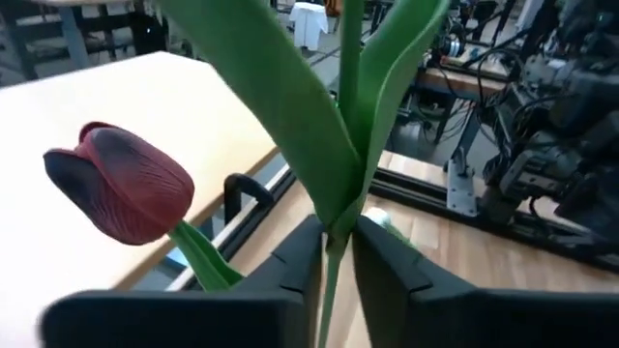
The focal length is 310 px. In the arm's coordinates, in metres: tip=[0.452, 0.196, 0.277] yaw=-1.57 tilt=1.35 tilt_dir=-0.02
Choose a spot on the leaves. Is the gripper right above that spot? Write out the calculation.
Leaves: at (291, 107)
Where the gripper would land: (340, 231)
Gap right in the image: about -0.019 m
Gap up in the image: about -0.006 m (as if seen from straight overhead; perspective puts the point's pixel above the landing spot)
Image right, in the arm's axes = (cos(yaw), sin(yaw)) = (cos(-1.57), sin(-1.57)) = (0.001, -1.000)
Image up, in the arm's axes = (-sin(yaw), cos(yaw)) = (1.000, 0.001)
Move = gap right * image right + gap up * image up = -0.019 * (0.001, -1.000) + (-0.006) * (1.000, 0.001) = (-0.006, 0.019) m
New position = tip + move = (0.452, 0.196) + (-0.006, 0.019) = (0.446, 0.215) m
Distance to move = sqrt((-0.006)^2 + 0.019^2) = 0.01992 m
Lined up (within 0.02 m)? 0.01992 < 0.02, so yes
